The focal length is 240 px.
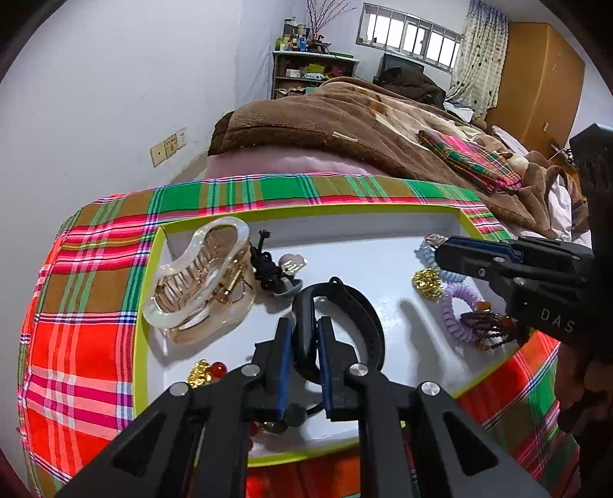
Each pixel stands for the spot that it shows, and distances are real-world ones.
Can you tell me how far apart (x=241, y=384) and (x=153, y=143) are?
1050mm

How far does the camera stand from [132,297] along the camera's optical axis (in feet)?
0.463

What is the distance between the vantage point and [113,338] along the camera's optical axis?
11.8cm

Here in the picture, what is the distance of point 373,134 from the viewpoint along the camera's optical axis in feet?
1.278

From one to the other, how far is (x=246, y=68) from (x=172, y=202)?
5.360 feet

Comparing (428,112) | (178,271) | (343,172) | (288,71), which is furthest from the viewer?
(288,71)

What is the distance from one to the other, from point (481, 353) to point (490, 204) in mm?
386

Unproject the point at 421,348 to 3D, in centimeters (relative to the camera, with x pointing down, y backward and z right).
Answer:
(5.9, -13.9, 8.2)

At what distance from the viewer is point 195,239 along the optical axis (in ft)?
0.454

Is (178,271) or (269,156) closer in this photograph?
(178,271)

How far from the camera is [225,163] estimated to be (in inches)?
13.05

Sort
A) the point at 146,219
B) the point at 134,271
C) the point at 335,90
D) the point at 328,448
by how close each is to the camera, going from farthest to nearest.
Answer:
the point at 335,90 > the point at 146,219 > the point at 134,271 > the point at 328,448

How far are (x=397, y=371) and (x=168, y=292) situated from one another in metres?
0.144

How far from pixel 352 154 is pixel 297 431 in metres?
0.344

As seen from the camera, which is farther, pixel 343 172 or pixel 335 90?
pixel 335 90

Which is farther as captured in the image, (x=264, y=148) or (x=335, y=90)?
(x=335, y=90)

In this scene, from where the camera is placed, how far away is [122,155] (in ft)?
1.984

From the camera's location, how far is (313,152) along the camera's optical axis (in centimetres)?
31.9

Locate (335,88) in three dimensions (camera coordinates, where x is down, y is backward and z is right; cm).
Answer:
(-65.5, -70.0, 12.3)

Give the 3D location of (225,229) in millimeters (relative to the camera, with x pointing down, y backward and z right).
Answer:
(-22, -149, -51)

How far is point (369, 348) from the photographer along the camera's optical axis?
132 mm

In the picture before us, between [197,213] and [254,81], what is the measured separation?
69.85 inches

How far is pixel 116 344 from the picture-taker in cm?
11.6
